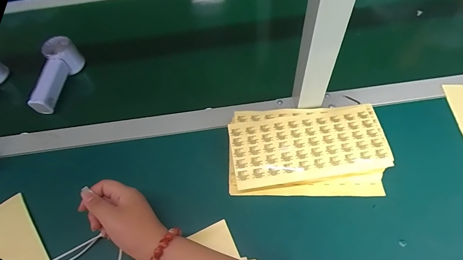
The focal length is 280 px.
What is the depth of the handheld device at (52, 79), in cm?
53.3
